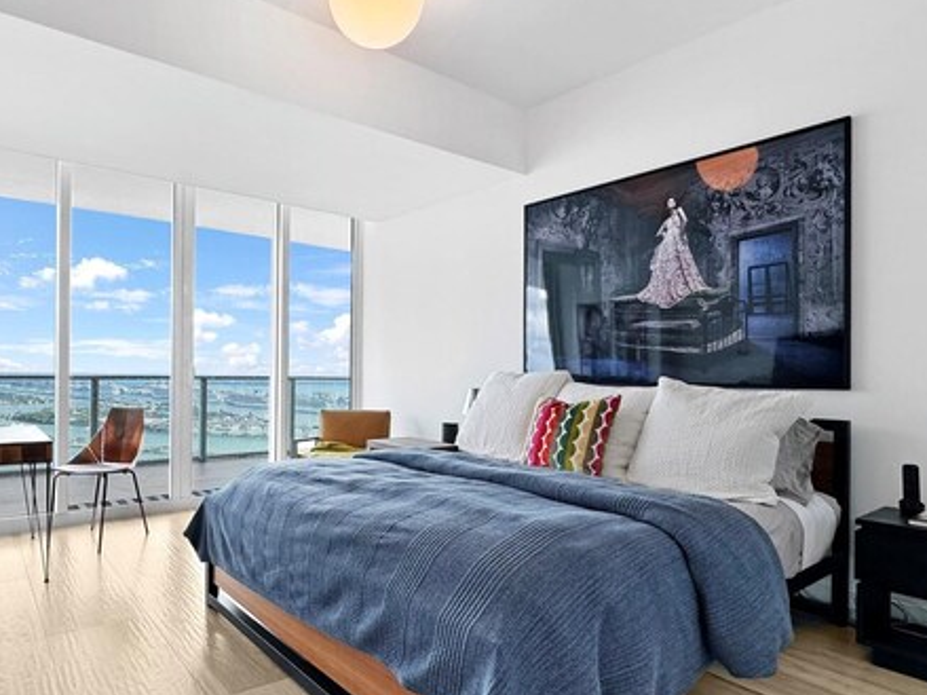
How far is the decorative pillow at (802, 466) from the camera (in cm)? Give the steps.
Opposite edges: (811, 420), (785, 497)
Real span ≈ 32.8 cm
Span in the image = √((811 - 785)² + (497 - 420)²) = 81 px
Focal length ≈ 650 px
Depth = focal length · real span / span in the image = 650 · 32.8 / 81 = 263.2 cm
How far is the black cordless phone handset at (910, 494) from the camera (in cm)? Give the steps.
Opposite edges: (906, 463), (913, 519)
Real span ≈ 20.8 cm
Span in the image = √((913 - 906)² + (519 - 463)²) = 56 px
Depth = focal length · real span / span in the image = 650 · 20.8 / 56 = 241.4 cm
